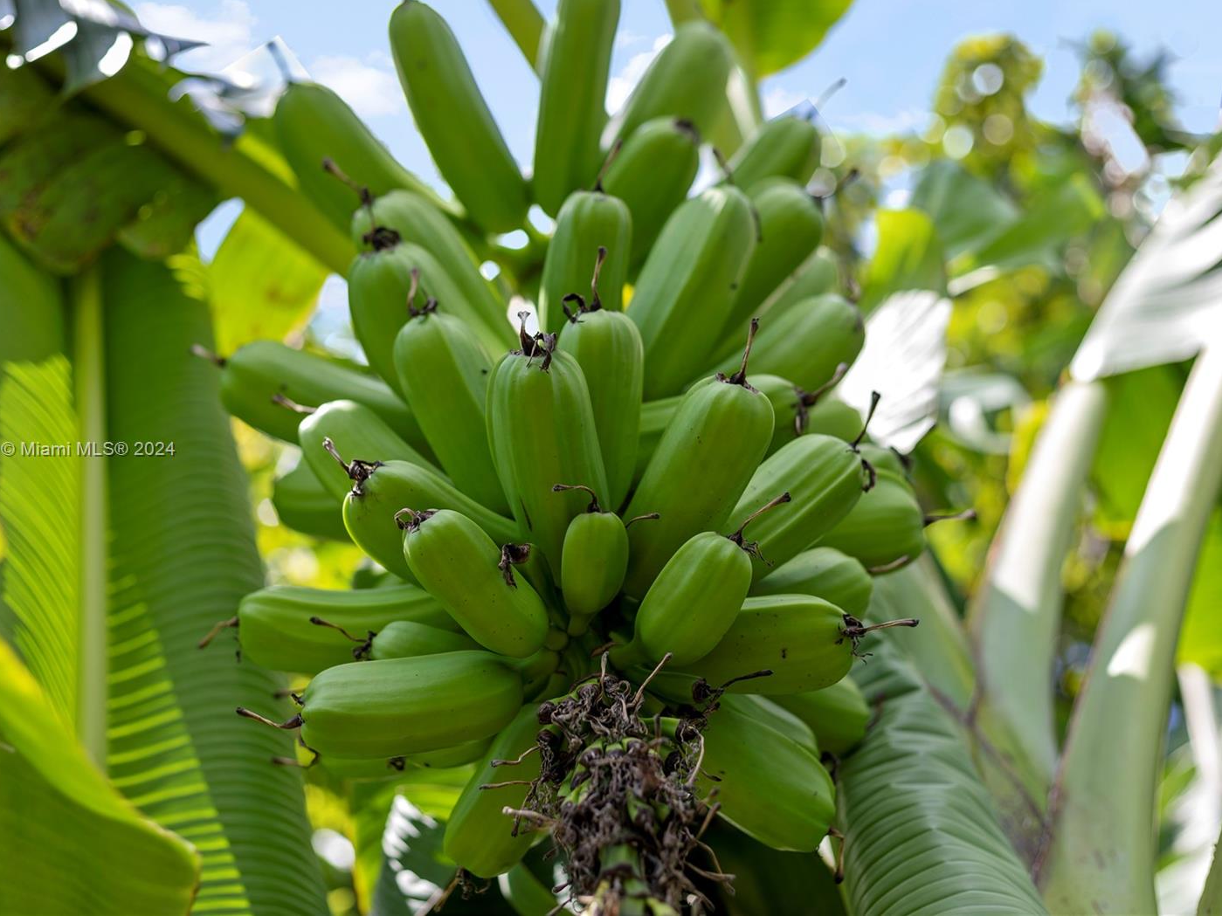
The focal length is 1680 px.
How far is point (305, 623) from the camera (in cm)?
69.5
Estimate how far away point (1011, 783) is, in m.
0.85
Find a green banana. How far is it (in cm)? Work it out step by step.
Pixel: (697, 468)
Opposite edges: (627, 590), (753, 322)
Span in the image = sqrt((753 - 627)^2 + (590 - 322)^2) = 296 px
True span: about 11.5 cm
Depth = focal length * true span / span in the image = 1680 * 11.5 / 296 = 65.3 cm
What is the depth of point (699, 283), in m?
0.75
